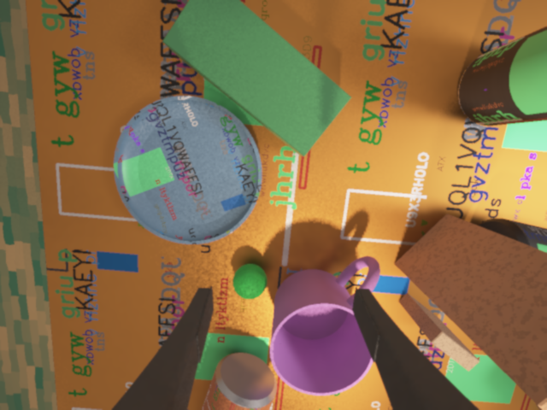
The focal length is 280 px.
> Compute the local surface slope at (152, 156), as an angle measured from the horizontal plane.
0 deg
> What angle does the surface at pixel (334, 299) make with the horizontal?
87 deg
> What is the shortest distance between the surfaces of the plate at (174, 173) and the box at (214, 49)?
1 cm
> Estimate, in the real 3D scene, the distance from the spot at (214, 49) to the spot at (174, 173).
12 cm
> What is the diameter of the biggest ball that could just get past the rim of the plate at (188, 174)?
13 cm
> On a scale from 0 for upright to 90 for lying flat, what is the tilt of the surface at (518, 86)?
0 deg
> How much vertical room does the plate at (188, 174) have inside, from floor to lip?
1 cm
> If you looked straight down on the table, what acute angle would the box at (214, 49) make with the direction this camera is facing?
53 deg
